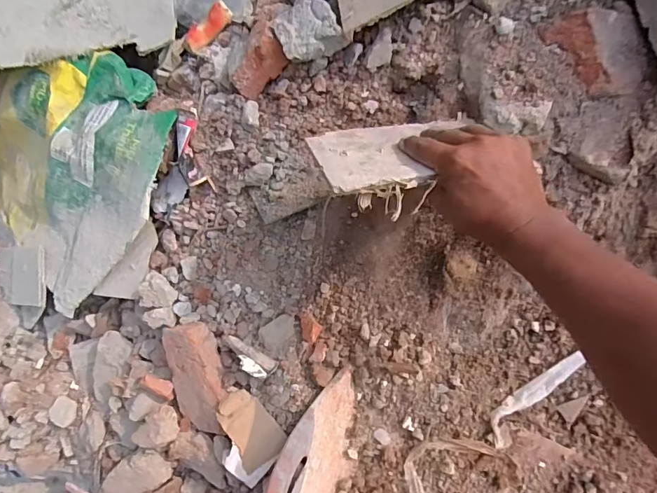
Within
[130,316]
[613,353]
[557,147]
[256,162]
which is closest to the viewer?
[613,353]

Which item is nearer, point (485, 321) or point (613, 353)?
point (613, 353)

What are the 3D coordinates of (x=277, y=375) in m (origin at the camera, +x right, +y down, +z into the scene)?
(-0.073, 0.182, 0.586)

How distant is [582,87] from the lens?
48.4cm

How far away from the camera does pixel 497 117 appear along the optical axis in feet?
1.565

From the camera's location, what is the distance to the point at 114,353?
0.614 m

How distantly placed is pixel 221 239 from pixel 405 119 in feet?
0.946

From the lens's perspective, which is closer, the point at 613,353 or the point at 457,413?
the point at 613,353

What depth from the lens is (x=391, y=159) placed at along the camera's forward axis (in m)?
0.422

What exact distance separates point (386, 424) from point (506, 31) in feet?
1.670

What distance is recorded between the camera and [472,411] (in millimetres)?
578

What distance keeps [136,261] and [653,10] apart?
656mm

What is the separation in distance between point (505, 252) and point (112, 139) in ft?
1.709

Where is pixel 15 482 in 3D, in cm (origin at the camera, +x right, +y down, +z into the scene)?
(-66.0, 49.7, 82.0)

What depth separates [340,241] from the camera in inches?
23.94

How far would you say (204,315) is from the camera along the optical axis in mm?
590

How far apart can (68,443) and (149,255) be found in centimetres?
36.8

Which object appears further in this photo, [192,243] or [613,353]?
[192,243]

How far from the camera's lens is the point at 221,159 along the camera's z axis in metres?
0.579

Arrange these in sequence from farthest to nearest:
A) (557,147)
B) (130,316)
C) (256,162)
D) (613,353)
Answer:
(130,316) > (256,162) > (557,147) > (613,353)

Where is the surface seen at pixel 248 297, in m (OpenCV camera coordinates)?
(-0.115, 0.073, 0.597)

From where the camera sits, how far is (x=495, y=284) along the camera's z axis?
59.4 centimetres

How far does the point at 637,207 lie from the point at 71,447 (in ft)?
2.936
